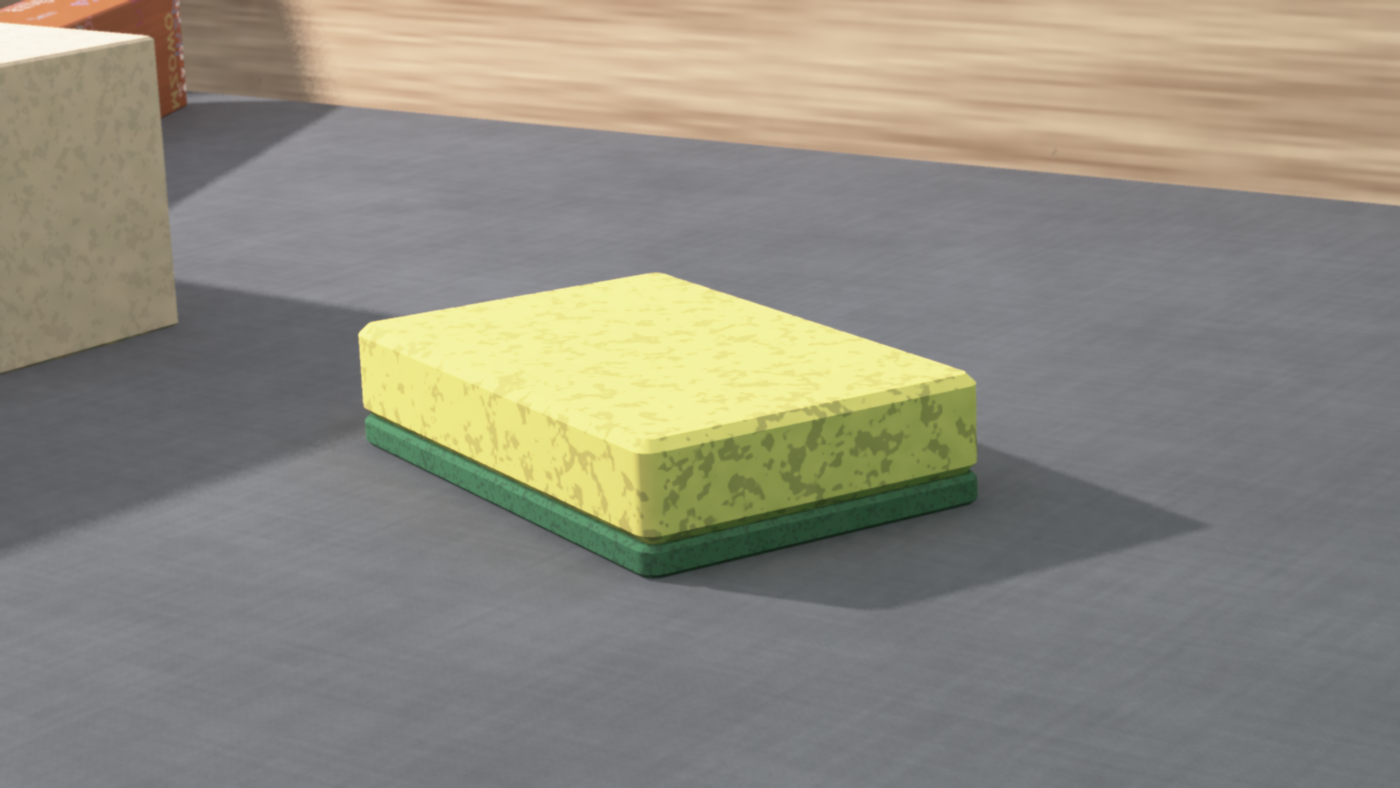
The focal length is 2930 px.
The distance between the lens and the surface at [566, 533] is 53.2 cm.
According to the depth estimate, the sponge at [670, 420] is 51.7 cm from the camera.
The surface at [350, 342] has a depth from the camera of 68.5 cm.
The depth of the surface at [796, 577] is 51.0 cm.
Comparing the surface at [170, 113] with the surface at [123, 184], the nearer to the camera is the surface at [123, 184].
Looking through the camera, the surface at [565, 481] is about 52.9 cm away.
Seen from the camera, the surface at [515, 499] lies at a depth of 54.7 cm.
